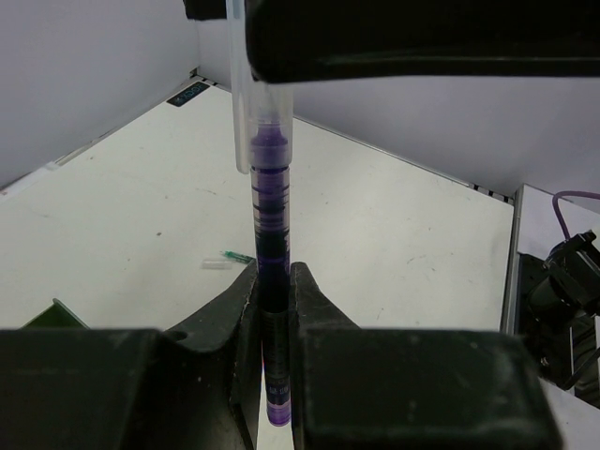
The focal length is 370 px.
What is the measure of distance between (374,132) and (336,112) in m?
0.091

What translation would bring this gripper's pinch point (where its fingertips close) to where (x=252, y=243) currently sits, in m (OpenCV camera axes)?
(-0.053, 0.005, 0.389)

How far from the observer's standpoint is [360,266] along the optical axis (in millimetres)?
538

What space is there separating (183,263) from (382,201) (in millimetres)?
345

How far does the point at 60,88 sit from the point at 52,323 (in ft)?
1.609

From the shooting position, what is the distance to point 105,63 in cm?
63.2

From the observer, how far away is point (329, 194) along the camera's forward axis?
0.628 m

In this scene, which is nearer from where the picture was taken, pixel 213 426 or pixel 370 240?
pixel 213 426

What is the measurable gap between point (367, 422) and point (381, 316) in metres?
0.483

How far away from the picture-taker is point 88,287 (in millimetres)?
459

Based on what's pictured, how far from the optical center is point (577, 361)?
18.85 inches

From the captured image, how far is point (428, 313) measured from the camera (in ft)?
1.644

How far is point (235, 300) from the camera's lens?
100 millimetres

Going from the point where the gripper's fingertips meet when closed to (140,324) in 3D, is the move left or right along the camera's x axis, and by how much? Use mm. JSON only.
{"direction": "left", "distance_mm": 177}

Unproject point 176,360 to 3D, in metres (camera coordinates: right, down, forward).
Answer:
(-0.014, 0.016, 0.043)

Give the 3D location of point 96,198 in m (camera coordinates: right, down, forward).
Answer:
(-0.298, -0.046, 0.554)

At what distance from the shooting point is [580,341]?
49.8cm

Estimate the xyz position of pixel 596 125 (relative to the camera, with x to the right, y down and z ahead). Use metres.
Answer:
(0.497, -0.169, 0.596)

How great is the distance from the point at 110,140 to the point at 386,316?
0.546 metres

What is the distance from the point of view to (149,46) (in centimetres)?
70.5

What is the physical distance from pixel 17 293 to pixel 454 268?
0.592 meters

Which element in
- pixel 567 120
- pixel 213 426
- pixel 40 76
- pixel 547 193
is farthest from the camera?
pixel 547 193

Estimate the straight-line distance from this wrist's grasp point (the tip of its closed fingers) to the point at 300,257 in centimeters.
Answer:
38.6

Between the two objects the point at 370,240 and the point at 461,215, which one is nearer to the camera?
the point at 370,240

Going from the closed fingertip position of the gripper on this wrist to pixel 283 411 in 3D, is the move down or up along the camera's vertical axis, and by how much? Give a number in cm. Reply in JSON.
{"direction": "down", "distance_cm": 5.0}

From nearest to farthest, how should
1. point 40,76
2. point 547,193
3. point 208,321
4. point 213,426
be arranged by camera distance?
point 213,426 < point 208,321 < point 40,76 < point 547,193

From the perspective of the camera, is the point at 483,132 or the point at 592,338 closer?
the point at 592,338
